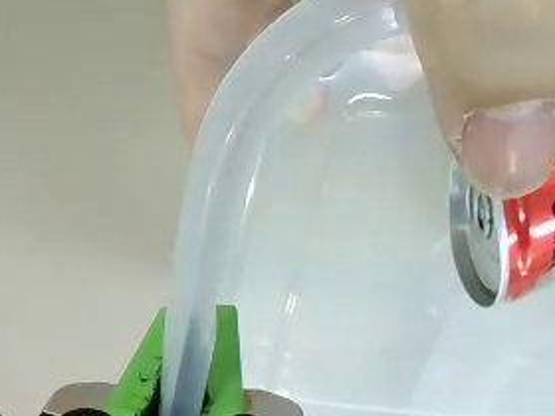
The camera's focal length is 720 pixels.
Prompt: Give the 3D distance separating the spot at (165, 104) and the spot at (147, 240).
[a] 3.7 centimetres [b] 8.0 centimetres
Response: [b] 8.0 centimetres

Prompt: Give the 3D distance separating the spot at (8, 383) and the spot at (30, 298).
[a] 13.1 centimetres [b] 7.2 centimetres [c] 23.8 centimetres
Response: [b] 7.2 centimetres

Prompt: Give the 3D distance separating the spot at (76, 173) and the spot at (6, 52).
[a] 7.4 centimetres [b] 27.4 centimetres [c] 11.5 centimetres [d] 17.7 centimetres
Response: [a] 7.4 centimetres

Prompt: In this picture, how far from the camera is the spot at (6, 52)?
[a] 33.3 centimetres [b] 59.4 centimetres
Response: [a] 33.3 centimetres

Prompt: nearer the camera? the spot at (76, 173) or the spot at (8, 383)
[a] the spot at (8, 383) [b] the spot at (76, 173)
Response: [b] the spot at (76, 173)

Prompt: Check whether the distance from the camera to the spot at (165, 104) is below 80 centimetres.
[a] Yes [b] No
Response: [a] Yes

